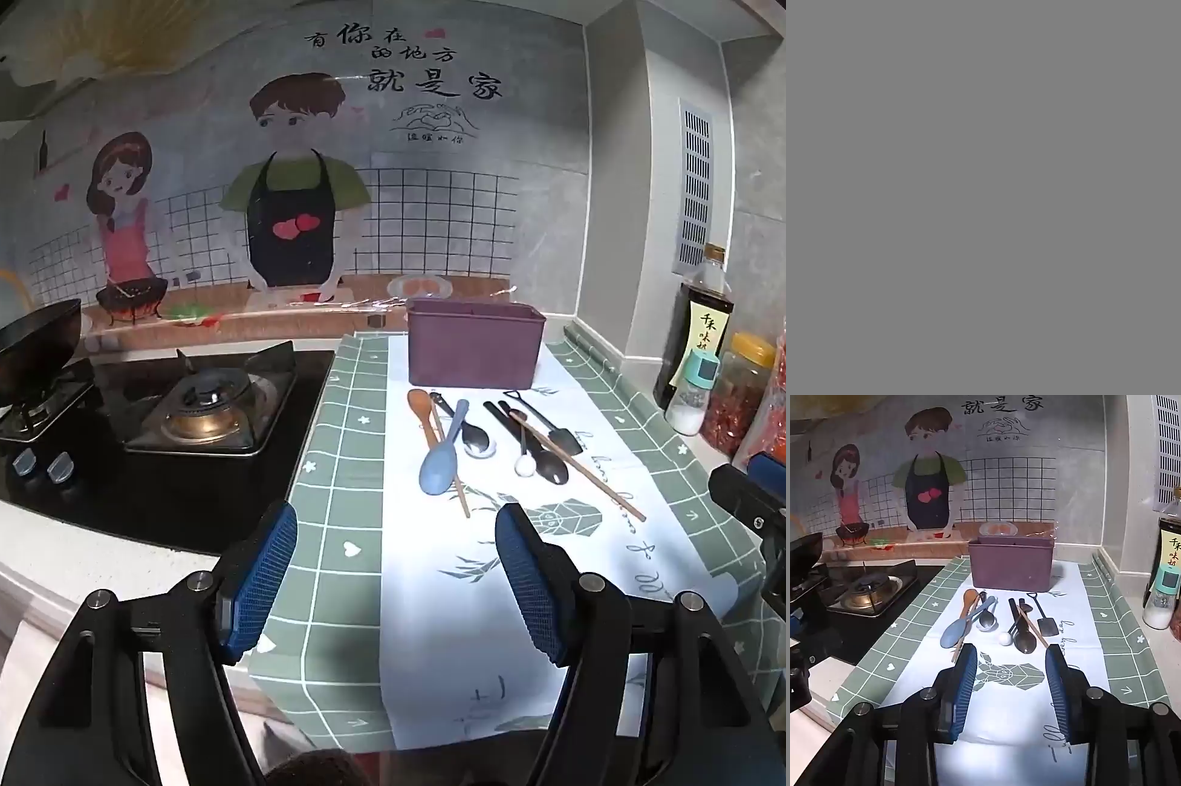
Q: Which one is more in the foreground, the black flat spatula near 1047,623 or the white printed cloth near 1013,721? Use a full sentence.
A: Checking the black flat spatula near 1047,623 against the white printed cloth near 1013,721, the one with less depth is the white printed cloth.
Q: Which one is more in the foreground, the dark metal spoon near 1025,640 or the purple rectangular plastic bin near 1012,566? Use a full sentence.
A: Checking the dark metal spoon near 1025,640 against the purple rectangular plastic bin near 1012,566, the one with less depth is the dark metal spoon.
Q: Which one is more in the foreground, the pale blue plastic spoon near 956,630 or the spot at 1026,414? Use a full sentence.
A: Checking the pale blue plastic spoon near 956,630 against the spot at 1026,414, the one with less depth is the pale blue plastic spoon near 956,630.
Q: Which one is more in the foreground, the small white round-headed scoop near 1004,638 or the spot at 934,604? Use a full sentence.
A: Checking the small white round-headed scoop near 1004,638 against the spot at 934,604, the one with less depth is the small white round-headed scoop near 1004,638.
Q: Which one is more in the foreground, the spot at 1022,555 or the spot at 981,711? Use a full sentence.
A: Checking the spot at 1022,555 against the spot at 981,711, the one with less depth is the spot at 981,711.
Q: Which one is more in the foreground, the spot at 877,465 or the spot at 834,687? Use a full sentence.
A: Checking the spot at 877,465 against the spot at 834,687, the one with less depth is the spot at 834,687.
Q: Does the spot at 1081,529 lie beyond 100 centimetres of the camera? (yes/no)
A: no
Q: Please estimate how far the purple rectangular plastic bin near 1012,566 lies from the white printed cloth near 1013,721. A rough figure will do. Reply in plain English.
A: Straight-line distance, the purple rectangular plastic bin near 1012,566 to the white printed cloth near 1013,721: 33 centimetres.
